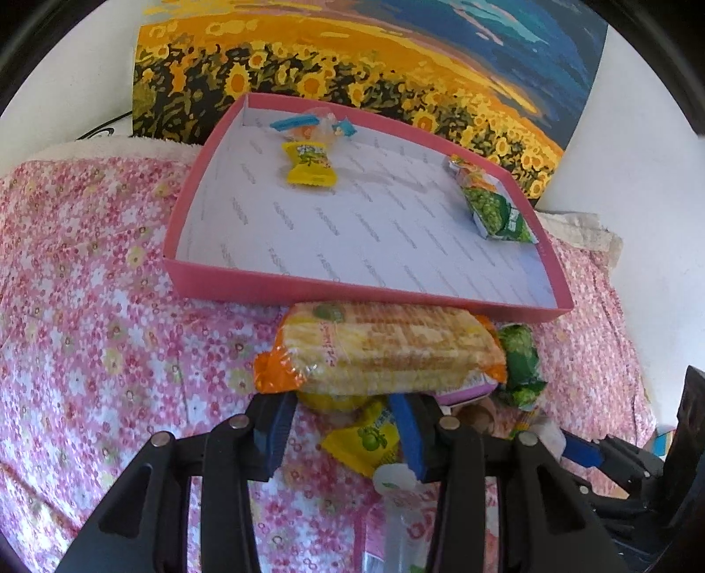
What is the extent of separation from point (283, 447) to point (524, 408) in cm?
12.5

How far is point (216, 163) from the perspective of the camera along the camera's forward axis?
13.7 cm

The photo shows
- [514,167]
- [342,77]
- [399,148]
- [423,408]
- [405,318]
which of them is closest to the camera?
[423,408]

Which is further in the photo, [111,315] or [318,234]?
[318,234]

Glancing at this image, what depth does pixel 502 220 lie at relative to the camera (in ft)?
0.586

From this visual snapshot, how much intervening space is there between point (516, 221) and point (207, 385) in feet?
0.778

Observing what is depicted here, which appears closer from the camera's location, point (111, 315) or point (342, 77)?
point (111, 315)

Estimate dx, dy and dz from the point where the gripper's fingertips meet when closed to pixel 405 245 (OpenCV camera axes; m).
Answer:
(0.039, -0.068, 0.029)

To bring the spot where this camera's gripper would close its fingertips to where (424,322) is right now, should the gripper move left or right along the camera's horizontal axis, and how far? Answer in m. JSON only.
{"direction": "right", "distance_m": 0.034}

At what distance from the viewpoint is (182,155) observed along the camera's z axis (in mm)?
141

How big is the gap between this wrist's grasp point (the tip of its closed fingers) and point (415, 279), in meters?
0.066

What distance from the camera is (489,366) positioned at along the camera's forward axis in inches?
4.02

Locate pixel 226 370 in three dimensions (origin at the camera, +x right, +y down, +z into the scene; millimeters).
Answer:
(-47, 29, 102)

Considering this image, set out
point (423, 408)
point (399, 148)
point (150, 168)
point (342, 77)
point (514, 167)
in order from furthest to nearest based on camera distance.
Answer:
point (514, 167), point (399, 148), point (342, 77), point (150, 168), point (423, 408)

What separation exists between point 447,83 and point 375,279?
210mm

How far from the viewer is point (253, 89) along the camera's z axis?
0.162 m

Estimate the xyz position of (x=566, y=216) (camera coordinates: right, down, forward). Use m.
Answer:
(0.359, -0.134, 0.303)

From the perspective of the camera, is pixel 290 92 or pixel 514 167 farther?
pixel 514 167

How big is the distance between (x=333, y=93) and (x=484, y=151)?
0.171 metres

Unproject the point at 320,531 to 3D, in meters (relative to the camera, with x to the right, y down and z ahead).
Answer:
(-0.008, 0.092, 0.078)

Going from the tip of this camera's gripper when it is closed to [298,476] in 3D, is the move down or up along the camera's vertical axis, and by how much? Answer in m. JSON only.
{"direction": "down", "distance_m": 0.035}

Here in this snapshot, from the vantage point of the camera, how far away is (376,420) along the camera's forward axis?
0.325 feet

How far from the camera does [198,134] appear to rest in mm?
178

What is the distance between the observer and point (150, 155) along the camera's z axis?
12.7 centimetres

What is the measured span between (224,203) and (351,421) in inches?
5.09

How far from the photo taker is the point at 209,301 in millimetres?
110

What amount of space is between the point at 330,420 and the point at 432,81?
27.2cm
